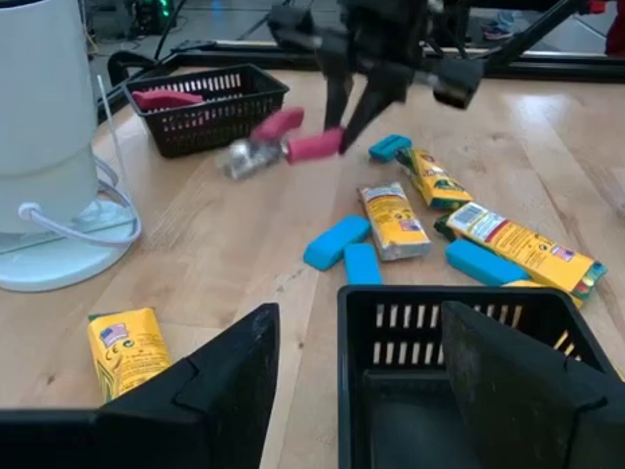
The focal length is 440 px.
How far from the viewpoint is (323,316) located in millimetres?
281

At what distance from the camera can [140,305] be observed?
11.42 inches

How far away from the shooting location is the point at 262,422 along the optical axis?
87 millimetres

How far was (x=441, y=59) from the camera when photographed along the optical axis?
1.131 feet

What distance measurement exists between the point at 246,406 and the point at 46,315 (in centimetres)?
26.5

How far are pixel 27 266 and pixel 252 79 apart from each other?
1.125 ft

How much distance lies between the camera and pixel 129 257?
33.1 centimetres

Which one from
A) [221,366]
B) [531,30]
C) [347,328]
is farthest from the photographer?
[531,30]

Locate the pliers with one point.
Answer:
(286,140)

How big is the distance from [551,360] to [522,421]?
1.1cm

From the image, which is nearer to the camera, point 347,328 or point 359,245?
point 347,328

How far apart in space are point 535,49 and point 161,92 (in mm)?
622

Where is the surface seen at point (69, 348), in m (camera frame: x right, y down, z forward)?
(-0.147, 0.069, 0.261)

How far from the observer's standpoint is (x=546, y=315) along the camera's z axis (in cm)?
21.8

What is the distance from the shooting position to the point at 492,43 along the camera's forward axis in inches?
27.96

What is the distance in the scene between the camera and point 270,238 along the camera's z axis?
0.348 meters

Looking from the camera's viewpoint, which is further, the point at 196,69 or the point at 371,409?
the point at 196,69

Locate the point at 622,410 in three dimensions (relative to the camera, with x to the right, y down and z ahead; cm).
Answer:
(4.0, 2.3, 5.5)
